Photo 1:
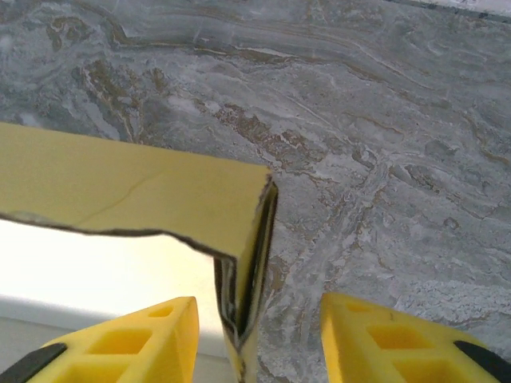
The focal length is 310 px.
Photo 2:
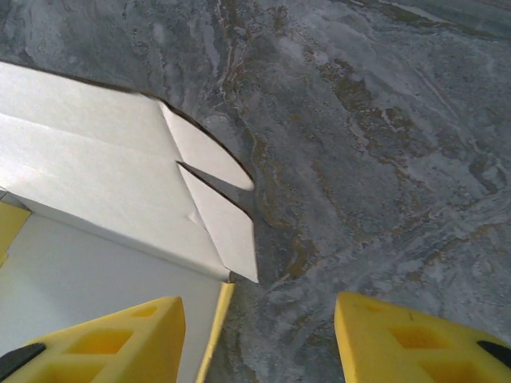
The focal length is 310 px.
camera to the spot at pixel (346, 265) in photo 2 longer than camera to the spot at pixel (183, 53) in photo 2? No
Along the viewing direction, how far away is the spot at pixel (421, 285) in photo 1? 284 millimeters
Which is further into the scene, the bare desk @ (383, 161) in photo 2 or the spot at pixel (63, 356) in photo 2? The bare desk @ (383, 161) in photo 2
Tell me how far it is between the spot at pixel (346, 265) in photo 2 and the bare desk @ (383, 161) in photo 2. 87 millimeters
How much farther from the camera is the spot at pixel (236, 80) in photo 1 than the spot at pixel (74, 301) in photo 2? 96 millimeters
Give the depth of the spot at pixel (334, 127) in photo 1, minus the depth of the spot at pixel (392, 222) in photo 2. 101 millimeters
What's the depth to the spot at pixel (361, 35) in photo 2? 284 millimeters
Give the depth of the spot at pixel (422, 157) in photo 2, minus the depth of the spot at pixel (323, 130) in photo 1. -90 millimeters
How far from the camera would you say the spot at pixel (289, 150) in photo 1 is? 320 millimeters
